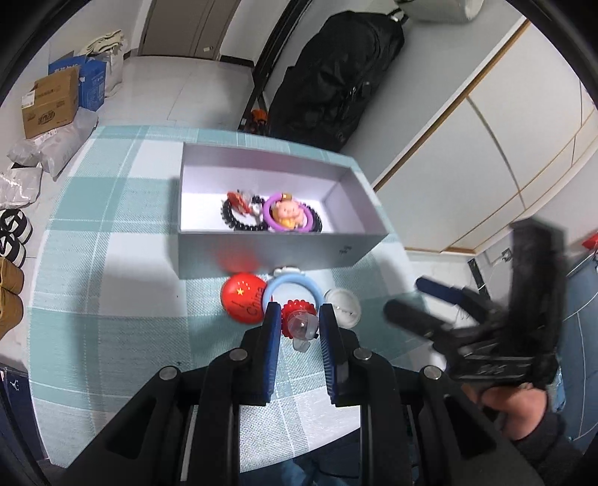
From this vantage point, how far off is the point at (173, 89)? Report lengths in inches. Leave out the unit.
40.0
Does the point at (213, 125) fall at a range of less than 20 inches from the camera?
no
Which of the two, the point at (401, 261) or the point at (196, 385), is further from the camera?
point at (401, 261)
Please give distance of the point at (483, 182) from the point at (215, 205). Report lengths in inches. Leave out the unit.
30.5
Tell me how far into the scene the point at (394, 71) sits, measured from the camera. Report lengths in inches. Leave out the unit.
14.6
How far is the point at (215, 205) from me, looking through this camera? Report lengths in inches. Leave out the unit.
8.4
